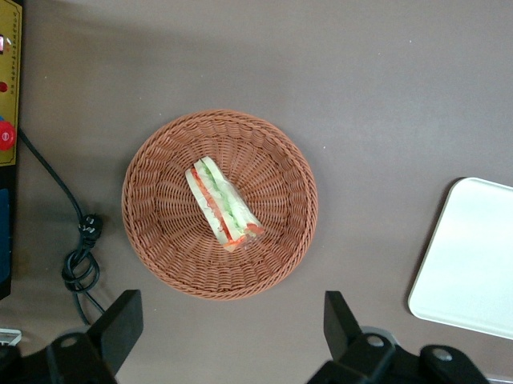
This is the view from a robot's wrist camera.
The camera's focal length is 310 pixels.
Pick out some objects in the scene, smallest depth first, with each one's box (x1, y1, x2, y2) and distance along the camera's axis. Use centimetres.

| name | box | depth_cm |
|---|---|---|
| wrapped sandwich | [185, 157, 265, 252] | 40.9 |
| brown wicker basket | [122, 110, 317, 300] | 51.2 |
| white plastic tray | [409, 178, 513, 339] | 55.3 |

